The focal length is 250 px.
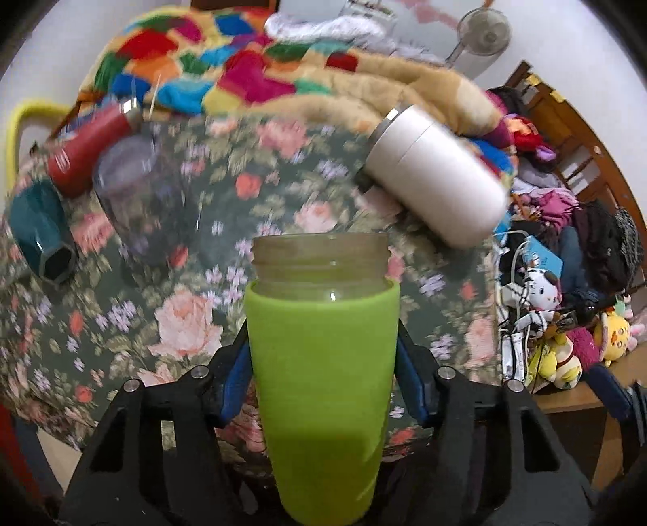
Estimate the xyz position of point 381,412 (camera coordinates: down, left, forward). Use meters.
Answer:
(0.065, -0.025, 0.092)

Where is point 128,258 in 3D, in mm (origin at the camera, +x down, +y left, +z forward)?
(-2, 169, 165)

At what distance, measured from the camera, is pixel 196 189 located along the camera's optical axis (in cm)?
20.2

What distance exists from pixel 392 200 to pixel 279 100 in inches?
12.02

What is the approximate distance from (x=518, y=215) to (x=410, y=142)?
754 millimetres

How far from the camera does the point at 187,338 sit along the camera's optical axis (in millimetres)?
158

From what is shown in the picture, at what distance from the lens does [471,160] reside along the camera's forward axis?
18.2 cm

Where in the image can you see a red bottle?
(89, 152)

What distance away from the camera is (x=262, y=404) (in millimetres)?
94

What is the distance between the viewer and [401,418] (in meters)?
0.171

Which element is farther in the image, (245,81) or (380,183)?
(245,81)

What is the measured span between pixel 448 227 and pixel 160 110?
0.543 m

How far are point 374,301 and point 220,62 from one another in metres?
0.715

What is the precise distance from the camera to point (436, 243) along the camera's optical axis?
243mm

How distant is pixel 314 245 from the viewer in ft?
0.272

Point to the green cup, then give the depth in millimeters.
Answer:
(322, 389), 82 millimeters

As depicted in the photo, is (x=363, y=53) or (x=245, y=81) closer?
(x=245, y=81)

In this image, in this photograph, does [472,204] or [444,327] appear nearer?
[472,204]

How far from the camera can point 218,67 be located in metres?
0.456

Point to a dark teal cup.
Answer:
[43,239]
